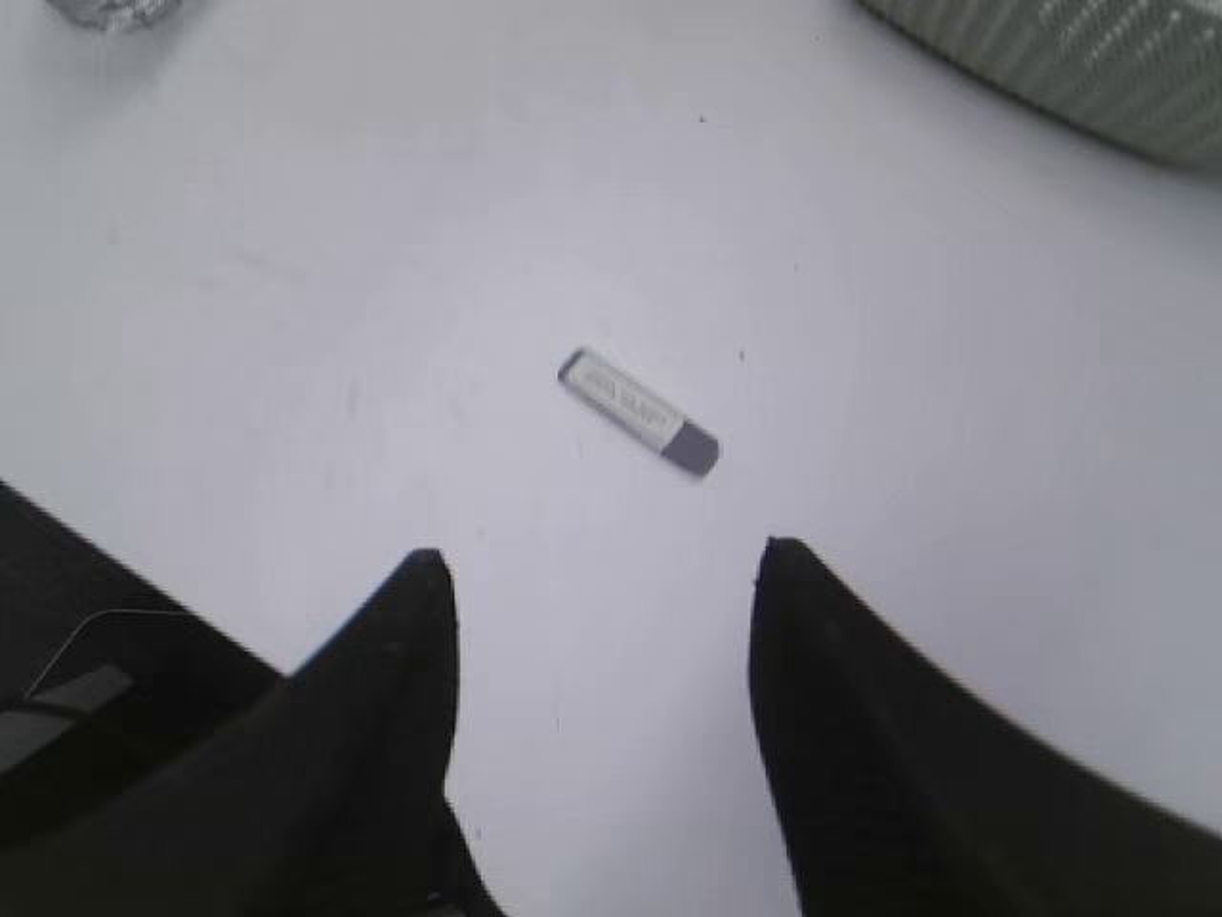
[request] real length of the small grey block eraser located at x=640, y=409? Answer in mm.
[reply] 66 mm
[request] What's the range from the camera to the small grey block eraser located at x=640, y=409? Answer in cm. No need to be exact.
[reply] 33 cm
